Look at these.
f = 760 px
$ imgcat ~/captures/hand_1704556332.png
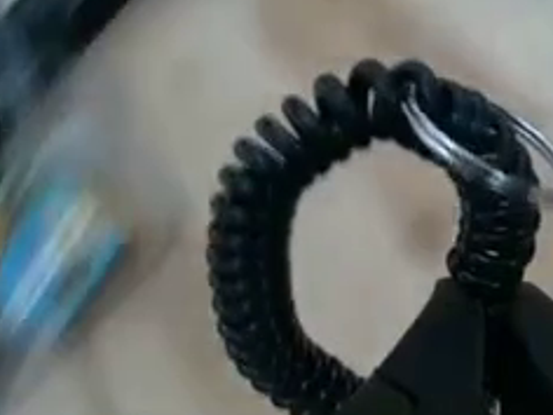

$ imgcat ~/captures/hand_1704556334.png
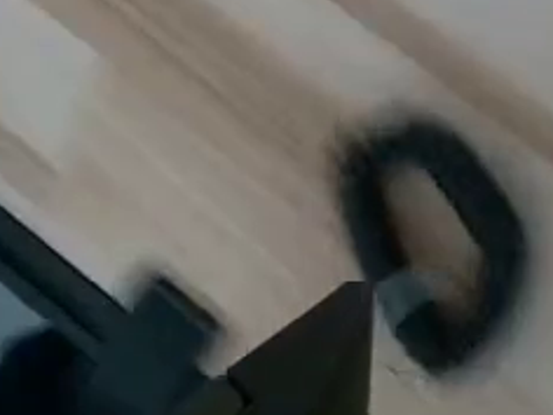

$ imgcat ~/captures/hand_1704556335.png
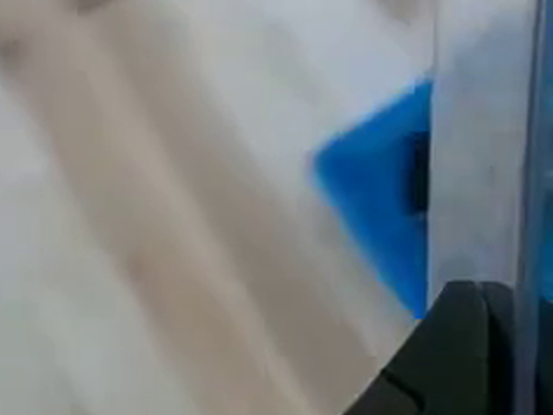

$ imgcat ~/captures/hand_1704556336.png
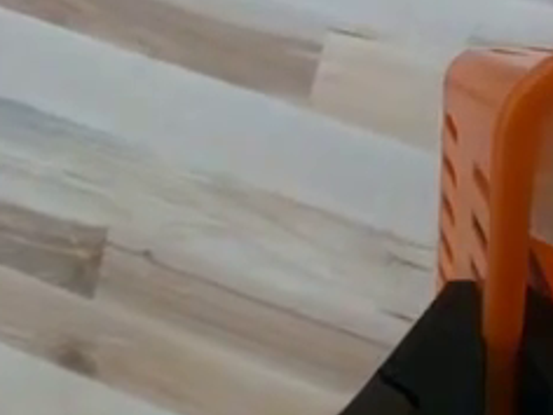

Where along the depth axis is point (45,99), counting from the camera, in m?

0.408 meters

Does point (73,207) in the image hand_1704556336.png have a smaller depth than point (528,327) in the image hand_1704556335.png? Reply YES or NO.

NO

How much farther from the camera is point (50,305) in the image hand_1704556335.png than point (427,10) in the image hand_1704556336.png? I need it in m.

0.055 meters

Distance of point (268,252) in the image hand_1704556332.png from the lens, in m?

0.113 meters

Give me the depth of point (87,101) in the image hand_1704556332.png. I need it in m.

0.521 meters

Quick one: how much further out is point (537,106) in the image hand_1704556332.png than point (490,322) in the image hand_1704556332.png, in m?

0.224 meters

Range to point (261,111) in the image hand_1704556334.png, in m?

0.173 meters

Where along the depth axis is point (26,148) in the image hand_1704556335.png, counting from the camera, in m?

0.394 meters

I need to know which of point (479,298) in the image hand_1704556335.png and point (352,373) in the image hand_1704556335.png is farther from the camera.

point (352,373) in the image hand_1704556335.png

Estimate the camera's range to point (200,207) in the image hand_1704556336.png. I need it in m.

0.390 meters

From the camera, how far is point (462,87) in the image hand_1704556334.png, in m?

0.149 meters

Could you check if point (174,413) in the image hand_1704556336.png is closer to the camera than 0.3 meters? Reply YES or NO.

NO

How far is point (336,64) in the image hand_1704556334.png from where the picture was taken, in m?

0.161 meters

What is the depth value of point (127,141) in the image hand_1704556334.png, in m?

0.194 meters

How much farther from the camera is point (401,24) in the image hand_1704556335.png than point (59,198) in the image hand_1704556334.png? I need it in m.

0.180 meters

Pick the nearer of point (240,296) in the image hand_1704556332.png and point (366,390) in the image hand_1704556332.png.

point (366,390) in the image hand_1704556332.png

